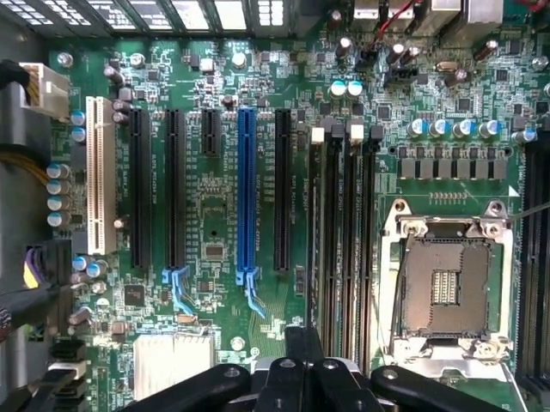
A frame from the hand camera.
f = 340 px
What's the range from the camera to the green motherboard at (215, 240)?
20.0 cm.
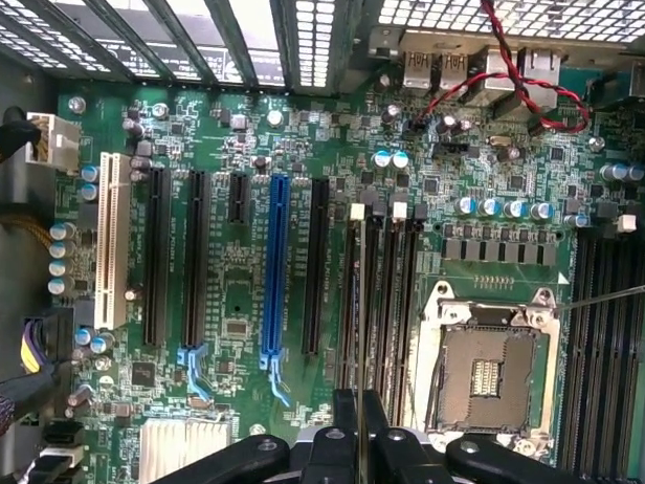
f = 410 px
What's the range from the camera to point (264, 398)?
22.0 cm.
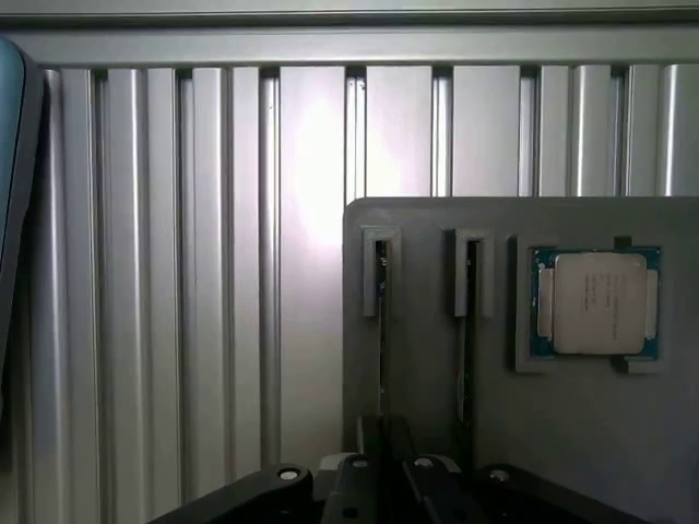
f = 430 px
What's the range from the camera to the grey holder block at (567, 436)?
18.7 cm.
